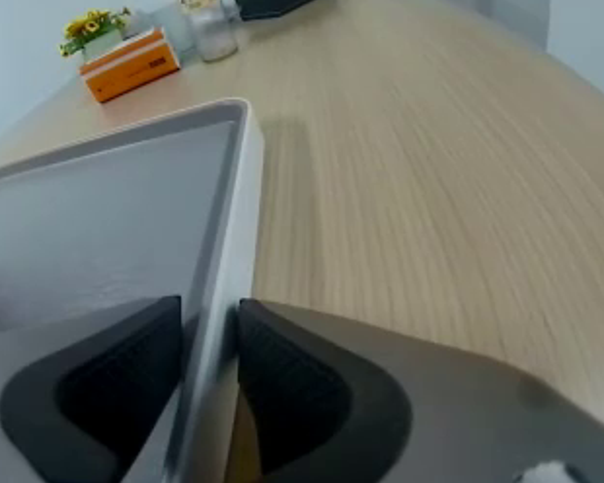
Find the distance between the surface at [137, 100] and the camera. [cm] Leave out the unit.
34.1
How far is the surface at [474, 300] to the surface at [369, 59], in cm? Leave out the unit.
25.2
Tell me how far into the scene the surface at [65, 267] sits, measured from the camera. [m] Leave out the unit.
0.136
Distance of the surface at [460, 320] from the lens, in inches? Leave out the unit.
4.7
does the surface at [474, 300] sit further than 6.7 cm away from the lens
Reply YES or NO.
YES
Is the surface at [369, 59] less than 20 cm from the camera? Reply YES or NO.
NO
